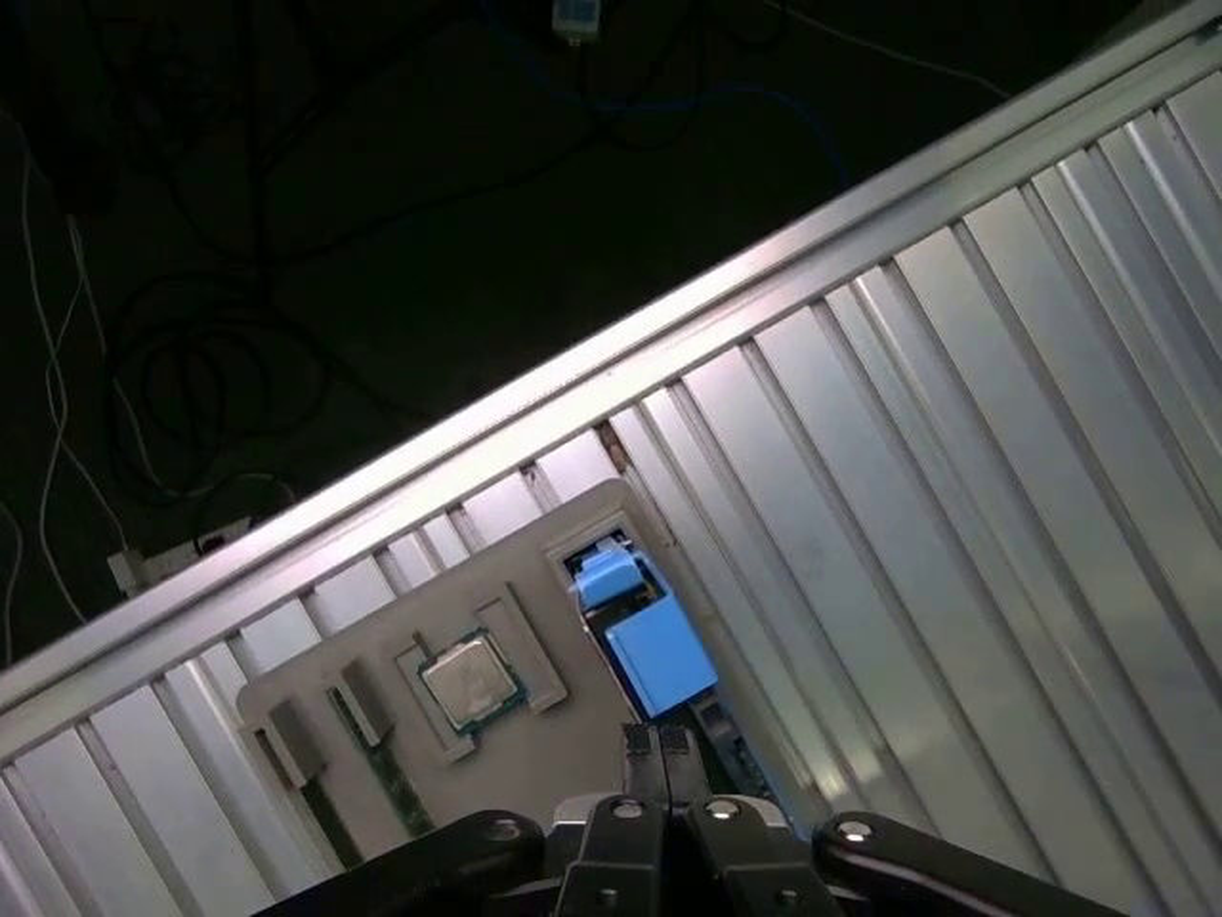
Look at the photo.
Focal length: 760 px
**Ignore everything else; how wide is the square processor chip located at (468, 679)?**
3.5 centimeters

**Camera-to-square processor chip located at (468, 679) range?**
33.4 centimeters

